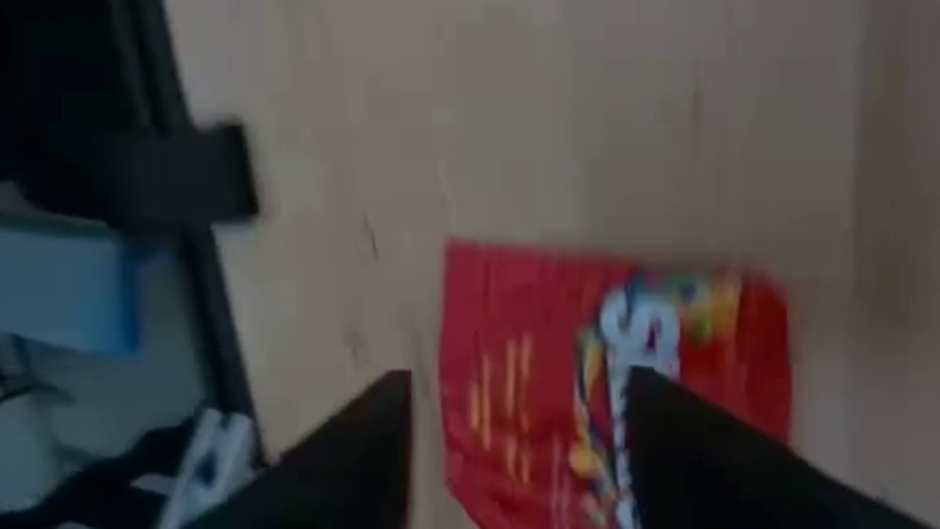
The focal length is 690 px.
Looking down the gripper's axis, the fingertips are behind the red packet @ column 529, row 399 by 26 mm.
